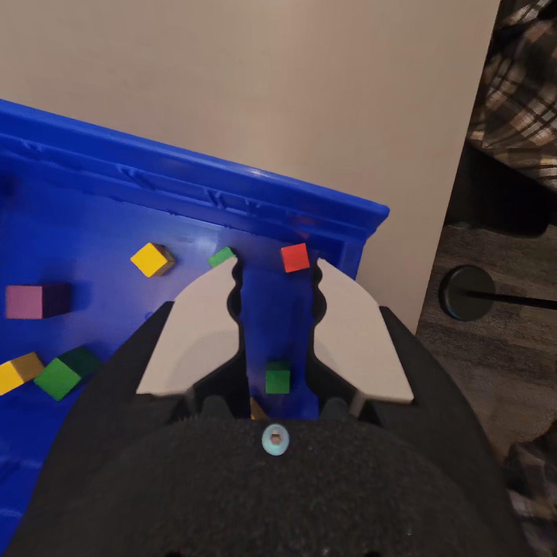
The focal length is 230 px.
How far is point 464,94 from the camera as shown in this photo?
0.21 metres

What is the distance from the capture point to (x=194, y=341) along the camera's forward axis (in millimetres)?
75

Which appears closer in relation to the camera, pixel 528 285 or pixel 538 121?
pixel 538 121

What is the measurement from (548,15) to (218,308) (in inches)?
15.14

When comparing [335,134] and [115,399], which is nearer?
[115,399]

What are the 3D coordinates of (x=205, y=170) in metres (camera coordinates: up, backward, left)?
(0.051, -0.110, 0.034)

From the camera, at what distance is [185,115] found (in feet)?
0.65

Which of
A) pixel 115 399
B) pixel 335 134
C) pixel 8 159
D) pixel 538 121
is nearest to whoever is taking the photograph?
pixel 115 399

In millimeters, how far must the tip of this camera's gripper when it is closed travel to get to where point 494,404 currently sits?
1500

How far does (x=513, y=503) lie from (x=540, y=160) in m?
0.32

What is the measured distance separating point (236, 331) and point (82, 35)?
280 mm

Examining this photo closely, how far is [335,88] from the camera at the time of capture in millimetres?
206

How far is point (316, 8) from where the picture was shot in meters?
0.20

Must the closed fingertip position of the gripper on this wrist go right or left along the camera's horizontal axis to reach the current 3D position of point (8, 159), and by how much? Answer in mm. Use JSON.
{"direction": "left", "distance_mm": 176}

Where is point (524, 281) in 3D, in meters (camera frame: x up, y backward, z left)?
(-0.015, -1.073, -1.129)

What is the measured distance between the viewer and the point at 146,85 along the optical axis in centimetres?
19.4

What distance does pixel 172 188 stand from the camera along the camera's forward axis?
0.462 ft

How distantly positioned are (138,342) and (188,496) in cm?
4.8

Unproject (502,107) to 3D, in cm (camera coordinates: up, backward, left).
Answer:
(18.8, -25.6, -24.6)

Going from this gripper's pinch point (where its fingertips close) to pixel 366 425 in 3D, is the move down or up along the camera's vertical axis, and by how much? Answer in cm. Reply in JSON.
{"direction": "down", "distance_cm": 4.2}

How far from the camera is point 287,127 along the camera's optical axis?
205 millimetres

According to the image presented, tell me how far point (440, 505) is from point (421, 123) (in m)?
0.27

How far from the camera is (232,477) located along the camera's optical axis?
44mm

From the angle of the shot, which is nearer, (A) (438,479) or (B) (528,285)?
(A) (438,479)

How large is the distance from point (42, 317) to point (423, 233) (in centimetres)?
32.2

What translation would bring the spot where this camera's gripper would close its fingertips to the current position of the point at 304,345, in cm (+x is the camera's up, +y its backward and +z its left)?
(-6.9, -6.3, -2.4)

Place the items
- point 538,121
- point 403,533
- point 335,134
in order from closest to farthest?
point 403,533 < point 335,134 < point 538,121
